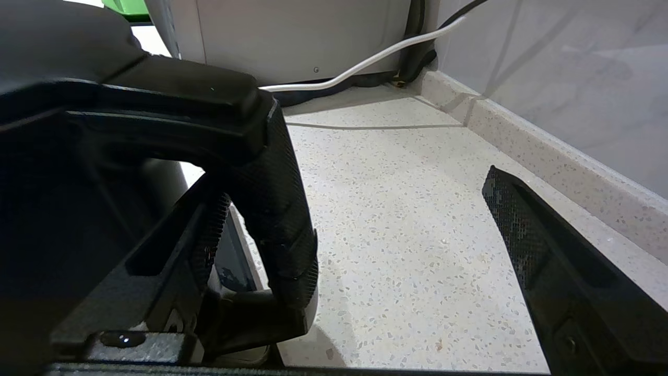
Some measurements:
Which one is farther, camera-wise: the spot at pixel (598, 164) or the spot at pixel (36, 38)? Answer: The spot at pixel (598, 164)
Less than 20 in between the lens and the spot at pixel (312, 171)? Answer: Yes
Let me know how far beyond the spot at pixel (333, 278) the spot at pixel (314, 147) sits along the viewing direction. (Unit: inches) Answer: 6.1 in
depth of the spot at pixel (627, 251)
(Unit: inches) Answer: 12.8 in
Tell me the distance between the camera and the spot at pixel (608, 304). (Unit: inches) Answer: 2.7 in
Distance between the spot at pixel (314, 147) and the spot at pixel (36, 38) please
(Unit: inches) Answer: 13.3 in
